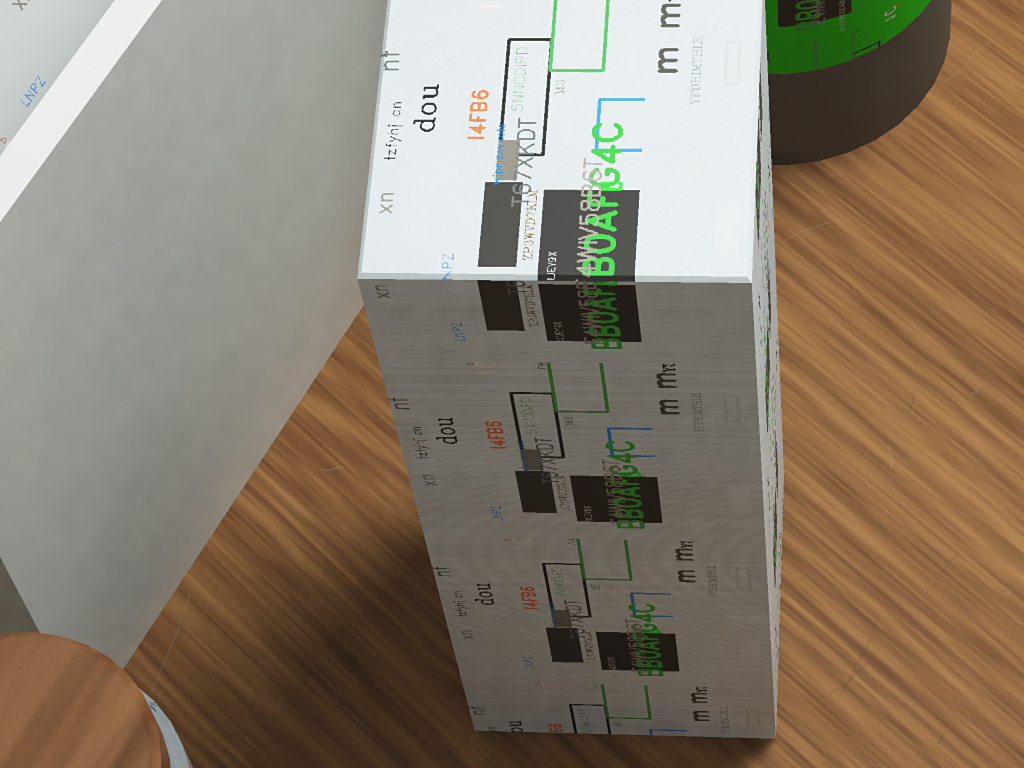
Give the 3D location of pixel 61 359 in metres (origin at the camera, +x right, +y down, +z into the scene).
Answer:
(-0.093, -0.005, 0.654)

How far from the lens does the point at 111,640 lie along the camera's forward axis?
735 mm

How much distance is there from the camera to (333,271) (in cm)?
76.5

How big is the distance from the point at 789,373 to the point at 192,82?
185 millimetres

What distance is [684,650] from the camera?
0.68m

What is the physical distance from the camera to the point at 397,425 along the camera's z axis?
60.3 centimetres

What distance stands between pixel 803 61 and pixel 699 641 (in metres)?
0.16

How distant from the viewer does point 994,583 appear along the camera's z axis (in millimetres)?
737

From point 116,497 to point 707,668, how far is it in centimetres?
13.7

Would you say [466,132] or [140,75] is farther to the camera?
[140,75]

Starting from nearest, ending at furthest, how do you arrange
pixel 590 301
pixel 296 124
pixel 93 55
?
pixel 590 301 → pixel 93 55 → pixel 296 124

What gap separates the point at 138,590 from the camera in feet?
2.42

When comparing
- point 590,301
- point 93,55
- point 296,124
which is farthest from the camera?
point 296,124

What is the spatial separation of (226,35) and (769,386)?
135 mm

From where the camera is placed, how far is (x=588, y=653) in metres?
0.69

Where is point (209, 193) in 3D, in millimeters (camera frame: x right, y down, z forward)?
(-66, -41, 686)

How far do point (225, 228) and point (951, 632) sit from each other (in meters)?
0.19

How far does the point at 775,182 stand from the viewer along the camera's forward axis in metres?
0.80

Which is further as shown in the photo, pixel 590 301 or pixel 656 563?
pixel 656 563

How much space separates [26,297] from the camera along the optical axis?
630mm

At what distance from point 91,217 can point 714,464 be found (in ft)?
0.45

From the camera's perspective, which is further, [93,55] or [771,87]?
[771,87]

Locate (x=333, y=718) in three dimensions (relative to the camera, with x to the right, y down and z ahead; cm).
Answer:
(-4.2, 7.8, 73.6)
